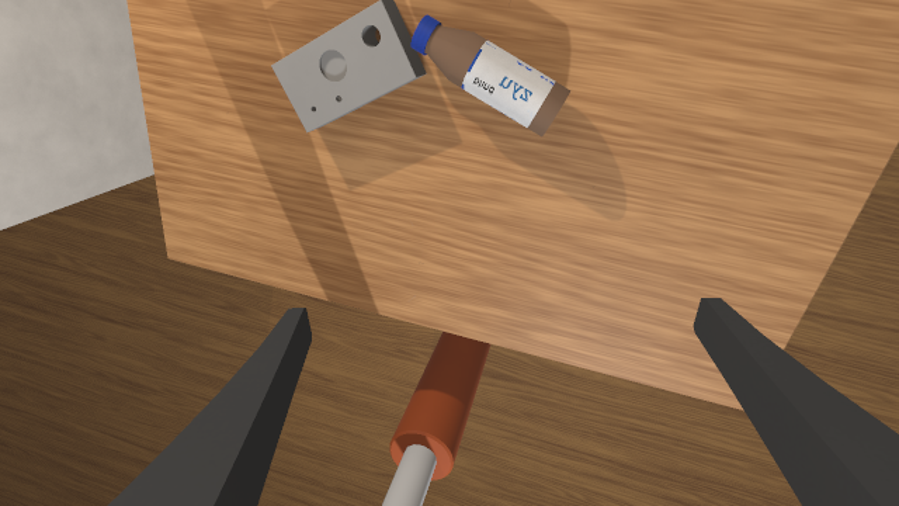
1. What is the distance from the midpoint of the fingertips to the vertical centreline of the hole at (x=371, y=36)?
~179 mm
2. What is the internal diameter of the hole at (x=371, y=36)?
~18 mm
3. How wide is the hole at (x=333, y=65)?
~28 mm
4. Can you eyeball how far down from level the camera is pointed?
~61°
